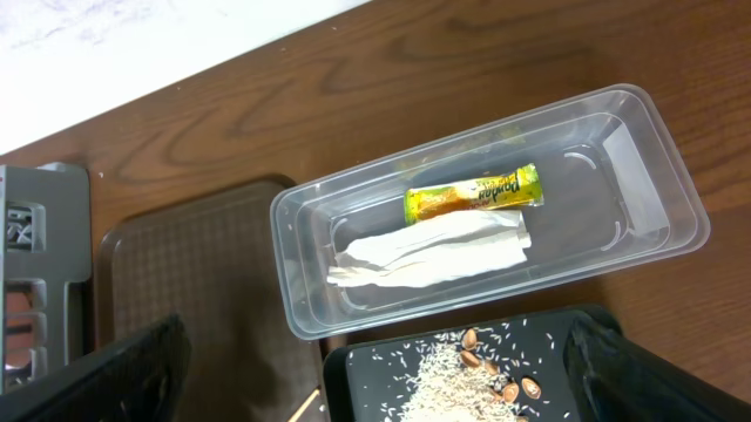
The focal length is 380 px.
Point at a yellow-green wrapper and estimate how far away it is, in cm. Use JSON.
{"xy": [509, 189], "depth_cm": 36.4}
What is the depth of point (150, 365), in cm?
8.0
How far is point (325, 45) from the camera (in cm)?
47.7
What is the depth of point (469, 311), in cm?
37.8
